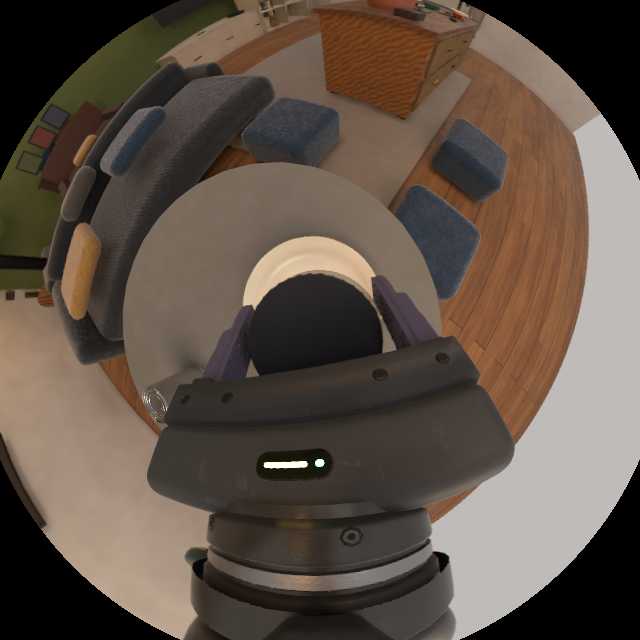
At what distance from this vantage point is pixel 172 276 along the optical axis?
1.262ft

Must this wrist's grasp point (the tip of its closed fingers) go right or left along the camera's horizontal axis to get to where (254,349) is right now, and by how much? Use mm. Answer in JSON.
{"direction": "left", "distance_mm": 32}

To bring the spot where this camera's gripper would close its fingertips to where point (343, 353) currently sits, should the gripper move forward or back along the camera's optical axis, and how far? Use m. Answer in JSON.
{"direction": "back", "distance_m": 0.040}

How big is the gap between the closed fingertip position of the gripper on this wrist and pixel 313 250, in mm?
209

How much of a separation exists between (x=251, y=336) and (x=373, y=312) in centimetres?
6.9

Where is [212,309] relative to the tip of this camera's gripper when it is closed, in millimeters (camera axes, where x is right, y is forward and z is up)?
(-209, 230, 8)

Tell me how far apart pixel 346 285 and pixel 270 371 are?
0.210 feet

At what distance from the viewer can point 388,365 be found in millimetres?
61

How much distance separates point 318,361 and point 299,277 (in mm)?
46

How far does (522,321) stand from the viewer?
3.141ft

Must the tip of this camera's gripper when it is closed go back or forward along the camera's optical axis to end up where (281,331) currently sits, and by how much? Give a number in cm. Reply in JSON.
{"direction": "back", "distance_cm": 3.9}

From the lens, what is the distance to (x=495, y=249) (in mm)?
940

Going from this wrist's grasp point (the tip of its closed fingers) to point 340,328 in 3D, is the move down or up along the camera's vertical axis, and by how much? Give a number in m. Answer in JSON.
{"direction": "down", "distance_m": 0.018}

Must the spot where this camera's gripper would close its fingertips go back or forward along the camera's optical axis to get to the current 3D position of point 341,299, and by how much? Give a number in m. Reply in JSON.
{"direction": "back", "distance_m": 0.043}

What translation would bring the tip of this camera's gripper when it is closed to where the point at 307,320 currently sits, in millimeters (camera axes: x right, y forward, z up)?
(-1, -40, -13)

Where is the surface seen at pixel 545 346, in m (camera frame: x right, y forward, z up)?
(1.753, 0.945, -0.206)

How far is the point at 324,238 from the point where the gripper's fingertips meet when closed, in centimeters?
19.0

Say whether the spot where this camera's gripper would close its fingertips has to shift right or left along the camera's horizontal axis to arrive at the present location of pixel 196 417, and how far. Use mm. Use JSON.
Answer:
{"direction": "left", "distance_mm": 37}

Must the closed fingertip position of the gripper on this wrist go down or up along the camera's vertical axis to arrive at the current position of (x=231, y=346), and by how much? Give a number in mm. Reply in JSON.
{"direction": "down", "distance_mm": 28}

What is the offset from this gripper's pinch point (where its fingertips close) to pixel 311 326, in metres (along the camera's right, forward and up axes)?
(0.001, -0.040, -0.017)
